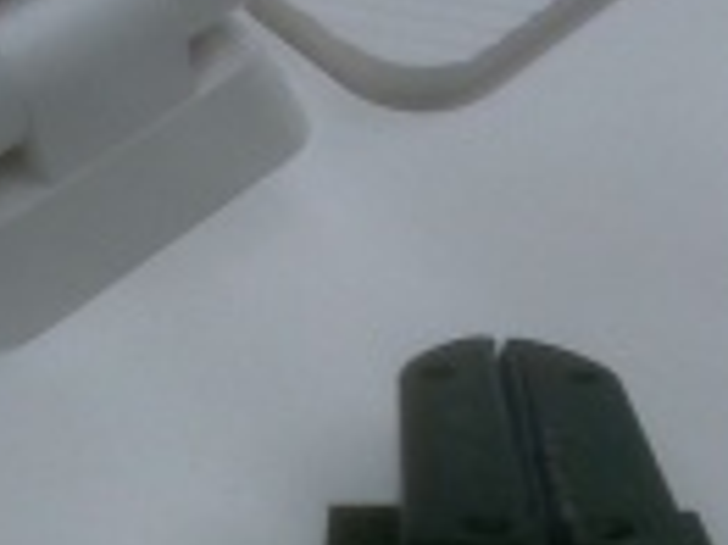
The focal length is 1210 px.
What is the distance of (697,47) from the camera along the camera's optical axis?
0.152m

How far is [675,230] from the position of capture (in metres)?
0.136

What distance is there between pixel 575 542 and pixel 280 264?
0.213 feet

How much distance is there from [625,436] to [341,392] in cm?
4.2

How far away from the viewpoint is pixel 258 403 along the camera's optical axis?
12.2 cm

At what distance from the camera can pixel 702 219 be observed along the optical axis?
137 millimetres

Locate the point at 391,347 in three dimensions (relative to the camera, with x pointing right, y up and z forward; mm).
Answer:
(3, -8, 126)

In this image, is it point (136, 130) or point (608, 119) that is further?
point (608, 119)

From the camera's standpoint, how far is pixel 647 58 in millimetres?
151

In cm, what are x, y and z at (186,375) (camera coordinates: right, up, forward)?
(-1.8, -1.1, 12.3)

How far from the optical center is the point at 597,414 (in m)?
0.090

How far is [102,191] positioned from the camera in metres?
0.125

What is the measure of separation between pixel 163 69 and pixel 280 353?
3.1cm

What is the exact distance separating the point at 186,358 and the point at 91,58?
0.031 metres

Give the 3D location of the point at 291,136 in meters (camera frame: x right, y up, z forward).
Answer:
(-0.008, 0.015, 0.139)

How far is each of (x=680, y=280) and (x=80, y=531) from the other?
0.224 feet

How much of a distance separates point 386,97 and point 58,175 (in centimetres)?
4.2

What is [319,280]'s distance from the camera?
0.131 metres

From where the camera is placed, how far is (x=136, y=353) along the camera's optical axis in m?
0.125

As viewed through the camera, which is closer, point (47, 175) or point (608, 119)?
point (47, 175)
